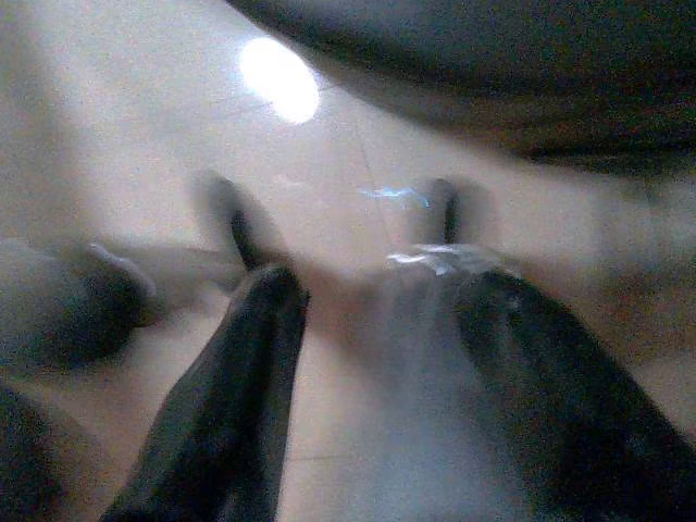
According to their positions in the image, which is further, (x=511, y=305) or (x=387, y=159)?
(x=387, y=159)

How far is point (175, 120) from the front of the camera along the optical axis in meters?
0.603

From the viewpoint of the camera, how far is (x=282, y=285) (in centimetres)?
8.5

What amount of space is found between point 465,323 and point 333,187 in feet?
1.678

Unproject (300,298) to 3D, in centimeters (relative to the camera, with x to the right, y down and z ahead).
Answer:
(-1.0, 0.9, 9.5)

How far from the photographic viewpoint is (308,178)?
0.598 metres

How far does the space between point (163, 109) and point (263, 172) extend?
0.162 metres

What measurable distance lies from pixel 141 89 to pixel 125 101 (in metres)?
0.031

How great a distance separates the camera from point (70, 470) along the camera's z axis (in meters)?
0.839

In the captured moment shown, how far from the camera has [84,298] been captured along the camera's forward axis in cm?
29.8

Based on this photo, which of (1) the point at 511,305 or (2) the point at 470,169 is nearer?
(1) the point at 511,305

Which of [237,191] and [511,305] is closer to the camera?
[511,305]

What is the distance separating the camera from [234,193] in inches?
24.21

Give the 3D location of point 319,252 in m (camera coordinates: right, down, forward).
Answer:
(-0.041, -0.005, 0.614)

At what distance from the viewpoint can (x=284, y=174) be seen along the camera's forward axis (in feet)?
1.973

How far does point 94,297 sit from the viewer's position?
11.96 inches

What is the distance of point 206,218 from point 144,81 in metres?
0.200

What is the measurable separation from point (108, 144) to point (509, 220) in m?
0.566

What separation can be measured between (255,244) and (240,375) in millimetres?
575

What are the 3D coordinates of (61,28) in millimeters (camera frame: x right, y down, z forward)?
(-392, -310, 600)

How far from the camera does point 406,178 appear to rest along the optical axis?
0.579m
